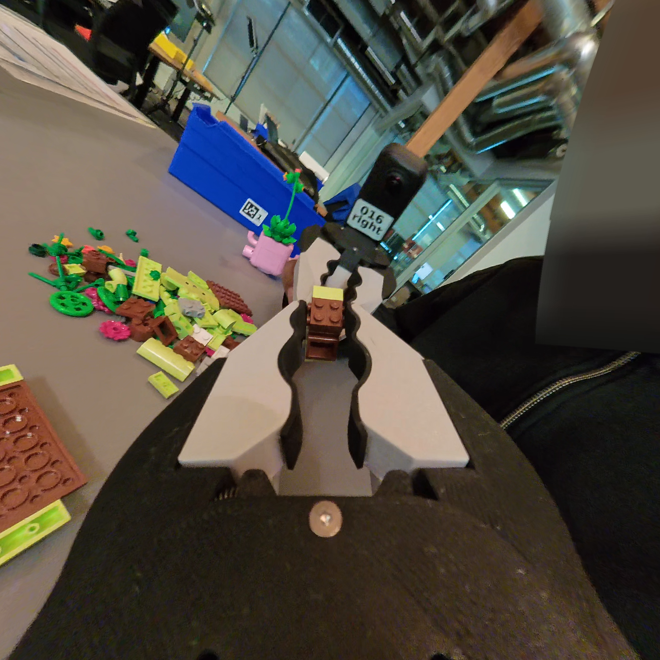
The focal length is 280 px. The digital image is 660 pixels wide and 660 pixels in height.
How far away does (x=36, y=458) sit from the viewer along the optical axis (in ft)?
0.32

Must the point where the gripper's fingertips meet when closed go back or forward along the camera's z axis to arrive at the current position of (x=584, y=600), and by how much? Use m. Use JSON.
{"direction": "back", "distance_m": 0.108}

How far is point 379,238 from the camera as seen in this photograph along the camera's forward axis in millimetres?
282

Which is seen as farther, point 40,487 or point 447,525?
point 40,487

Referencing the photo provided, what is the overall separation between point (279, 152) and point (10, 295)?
167.3 centimetres

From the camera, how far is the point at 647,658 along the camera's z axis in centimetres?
12.0

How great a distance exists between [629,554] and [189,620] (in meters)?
0.22

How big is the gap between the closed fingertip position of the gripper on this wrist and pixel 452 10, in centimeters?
435.0

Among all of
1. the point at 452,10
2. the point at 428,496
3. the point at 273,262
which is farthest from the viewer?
the point at 452,10

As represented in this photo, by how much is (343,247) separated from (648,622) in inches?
10.78

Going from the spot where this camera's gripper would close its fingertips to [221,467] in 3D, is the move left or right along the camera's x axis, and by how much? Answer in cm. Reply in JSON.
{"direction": "left", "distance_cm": 2.4}

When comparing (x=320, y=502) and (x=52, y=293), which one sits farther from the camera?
(x=52, y=293)

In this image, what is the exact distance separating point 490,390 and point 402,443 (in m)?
0.23

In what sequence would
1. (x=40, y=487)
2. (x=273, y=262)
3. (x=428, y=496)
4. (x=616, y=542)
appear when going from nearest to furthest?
(x=428, y=496), (x=40, y=487), (x=616, y=542), (x=273, y=262)

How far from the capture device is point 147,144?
452 millimetres

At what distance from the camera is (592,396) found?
0.664 feet

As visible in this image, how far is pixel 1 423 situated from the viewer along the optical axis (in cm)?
9.6

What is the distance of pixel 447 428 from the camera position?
7.1cm

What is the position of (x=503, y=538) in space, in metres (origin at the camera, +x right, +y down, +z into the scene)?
(0.032, 0.038, 0.051)

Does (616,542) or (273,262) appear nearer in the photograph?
(616,542)

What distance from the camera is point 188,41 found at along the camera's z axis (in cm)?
428.6

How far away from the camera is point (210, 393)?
81 mm

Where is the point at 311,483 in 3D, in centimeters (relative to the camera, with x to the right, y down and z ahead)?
(-1.3, 10.7, 19.3)

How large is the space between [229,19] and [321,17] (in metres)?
1.62

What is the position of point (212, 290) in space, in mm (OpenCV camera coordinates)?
(-108, -37, 255)

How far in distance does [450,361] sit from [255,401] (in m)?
0.27

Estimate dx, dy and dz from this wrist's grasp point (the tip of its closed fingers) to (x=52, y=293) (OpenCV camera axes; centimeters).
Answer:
(-16.0, -0.7, 0.7)
